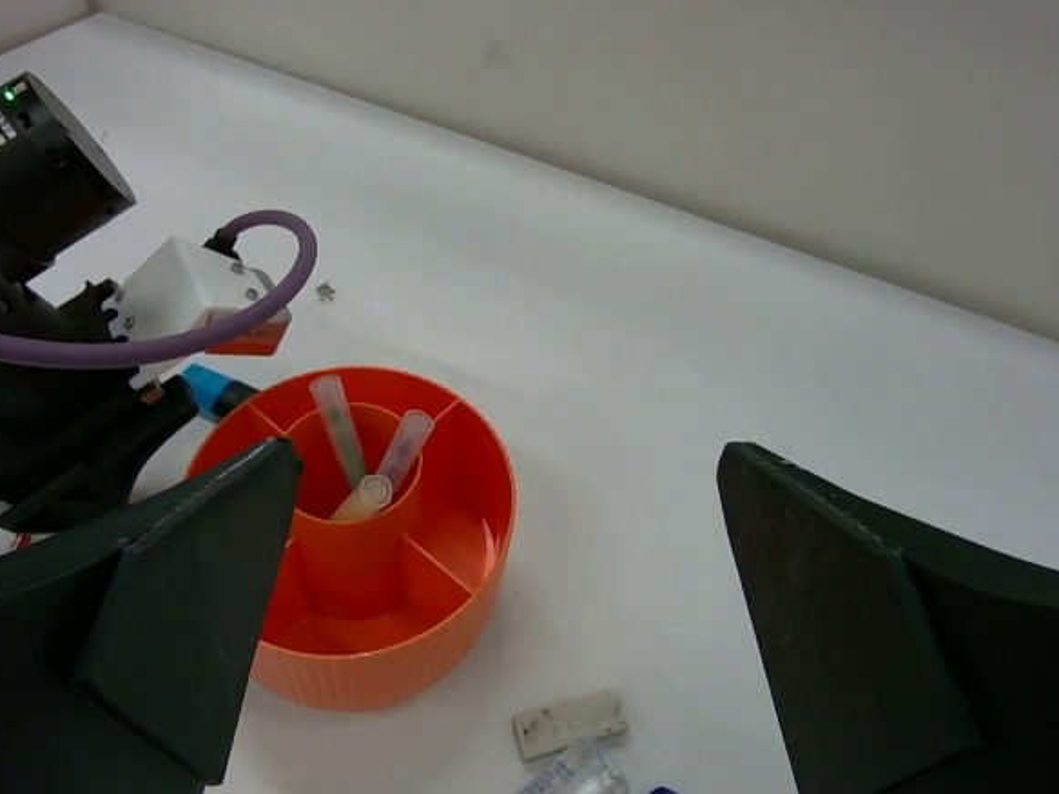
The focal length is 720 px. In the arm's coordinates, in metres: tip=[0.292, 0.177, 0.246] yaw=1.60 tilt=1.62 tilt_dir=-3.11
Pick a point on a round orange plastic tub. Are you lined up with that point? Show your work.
Round orange plastic tub: pixel (383, 599)
Spot straight below the gripper: (453, 771)
Error right in the image ≈ -0.038 m
Error up in the image ≈ 0.061 m
Image right, in the arm's axes = (cos(yaw), sin(yaw)) = (cos(1.60), sin(1.60)) = (-0.029, 1.000)
Image up, in the arm's axes = (-sin(yaw), cos(yaw)) = (-1.000, -0.029)
Move = error right × image right + error up × image up = -0.038 × (-0.029, 1.000) + 0.061 × (-1.000, -0.029) = (-0.060, -0.040) m
Target = tip + move = (0.292, 0.177) + (-0.060, -0.040) = (0.232, 0.137) m
Length of the move = √((-0.060)² + (-0.040)²) = 0.072 m
Lined up (within 0.02 m)? 0.072 ≥ 0.02, so no
